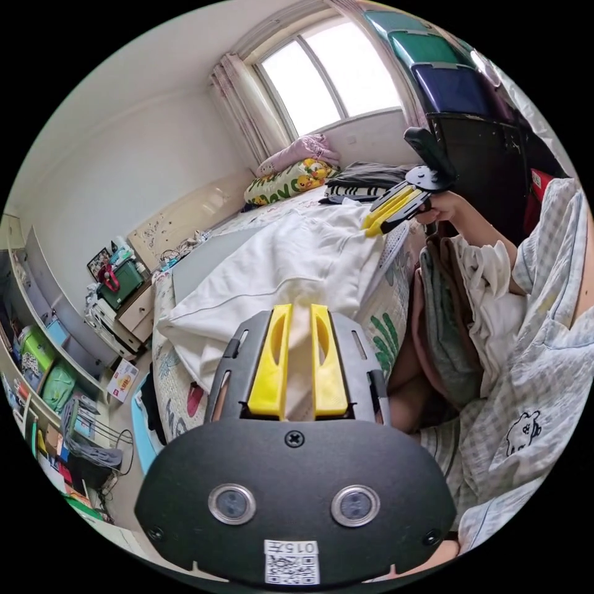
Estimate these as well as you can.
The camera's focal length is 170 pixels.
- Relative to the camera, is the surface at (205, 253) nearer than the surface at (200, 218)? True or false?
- True
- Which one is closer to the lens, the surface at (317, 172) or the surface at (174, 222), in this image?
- The surface at (317, 172), by the look of it.
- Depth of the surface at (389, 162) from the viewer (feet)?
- It's roughly 4.9 ft from the lens.
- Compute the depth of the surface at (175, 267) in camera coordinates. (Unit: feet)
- 4.9 ft, roughly.
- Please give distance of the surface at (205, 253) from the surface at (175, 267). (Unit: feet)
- Roughly 2.3 ft.
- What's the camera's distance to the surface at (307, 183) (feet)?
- The depth is 5.3 ft.
